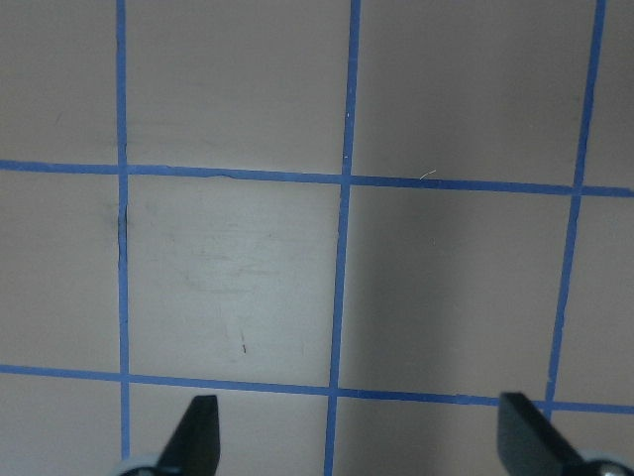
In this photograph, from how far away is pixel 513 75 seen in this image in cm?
46.3

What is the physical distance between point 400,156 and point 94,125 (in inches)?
12.87

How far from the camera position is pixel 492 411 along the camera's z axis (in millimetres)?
514

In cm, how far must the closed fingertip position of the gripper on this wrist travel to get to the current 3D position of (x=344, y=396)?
38.0

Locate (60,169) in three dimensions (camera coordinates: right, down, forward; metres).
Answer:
(-0.283, -0.074, 0.496)

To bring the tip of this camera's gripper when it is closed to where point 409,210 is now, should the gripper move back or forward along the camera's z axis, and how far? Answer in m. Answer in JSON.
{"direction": "forward", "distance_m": 0.327}

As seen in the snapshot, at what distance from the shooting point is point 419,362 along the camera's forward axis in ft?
1.674

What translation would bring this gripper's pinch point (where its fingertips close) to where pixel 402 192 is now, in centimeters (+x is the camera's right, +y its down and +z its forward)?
(7.4, -10.5, 32.4)

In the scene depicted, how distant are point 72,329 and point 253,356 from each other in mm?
209

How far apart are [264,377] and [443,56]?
0.395 meters

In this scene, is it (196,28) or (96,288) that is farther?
(96,288)

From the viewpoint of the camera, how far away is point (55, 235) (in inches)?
19.97

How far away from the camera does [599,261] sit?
1.593 ft

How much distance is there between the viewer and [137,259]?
507 millimetres

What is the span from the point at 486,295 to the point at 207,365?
32.1cm

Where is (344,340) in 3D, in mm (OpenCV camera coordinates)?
(25, 115, 510)

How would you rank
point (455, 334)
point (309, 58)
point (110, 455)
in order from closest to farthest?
point (309, 58)
point (455, 334)
point (110, 455)

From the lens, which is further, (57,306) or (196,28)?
(57,306)

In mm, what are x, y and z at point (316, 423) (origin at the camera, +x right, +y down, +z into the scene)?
(-6, 214, 526)

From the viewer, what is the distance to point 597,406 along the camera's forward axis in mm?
508

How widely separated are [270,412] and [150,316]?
0.175 metres

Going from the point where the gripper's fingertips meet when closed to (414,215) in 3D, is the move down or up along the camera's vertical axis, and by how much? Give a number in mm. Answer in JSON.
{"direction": "up", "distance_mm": 81}

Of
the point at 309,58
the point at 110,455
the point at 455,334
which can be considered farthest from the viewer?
the point at 110,455

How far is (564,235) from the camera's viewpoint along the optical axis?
48.3 cm

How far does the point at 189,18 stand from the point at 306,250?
0.879 feet

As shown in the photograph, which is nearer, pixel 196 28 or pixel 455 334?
pixel 196 28

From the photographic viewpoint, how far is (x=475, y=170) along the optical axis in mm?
478
